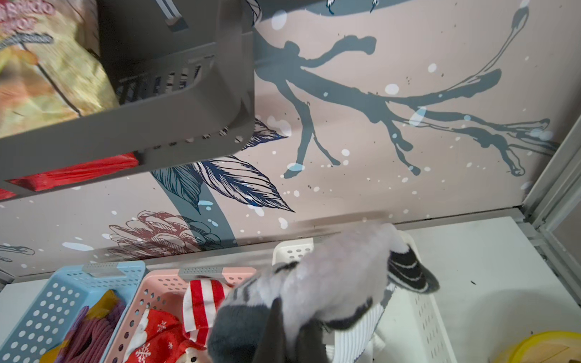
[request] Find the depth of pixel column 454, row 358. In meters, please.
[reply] Approximately 0.256 m.
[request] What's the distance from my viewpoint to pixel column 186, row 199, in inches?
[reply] About 18.3 in from the camera.
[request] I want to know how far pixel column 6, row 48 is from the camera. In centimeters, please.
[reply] The depth is 14.5 cm.
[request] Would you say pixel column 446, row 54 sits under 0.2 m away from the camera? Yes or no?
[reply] No.
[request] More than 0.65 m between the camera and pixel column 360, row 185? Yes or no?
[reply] No.
